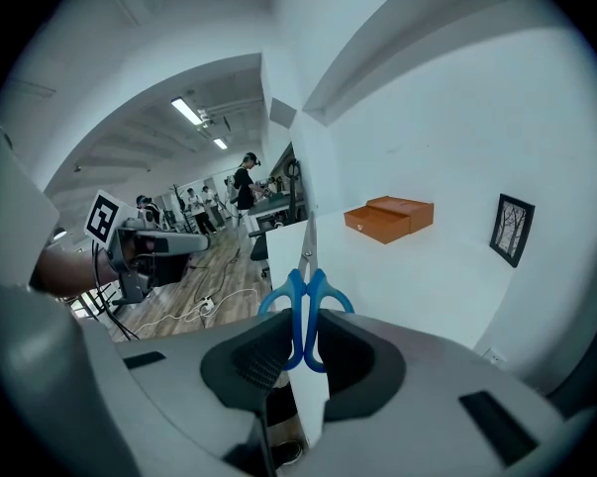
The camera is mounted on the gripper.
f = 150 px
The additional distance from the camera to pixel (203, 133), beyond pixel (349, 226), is 286 centimeters.
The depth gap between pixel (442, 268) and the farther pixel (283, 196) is 225 centimeters.
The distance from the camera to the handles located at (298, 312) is 11 centimeters.
